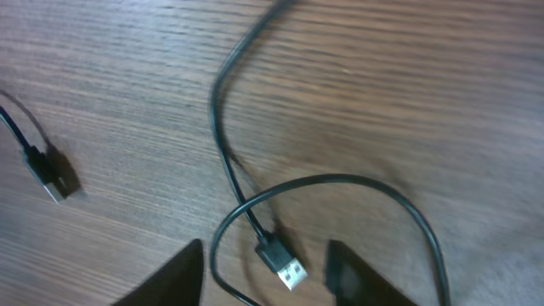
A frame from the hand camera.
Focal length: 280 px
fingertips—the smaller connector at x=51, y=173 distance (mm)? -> Roughly 140mm.
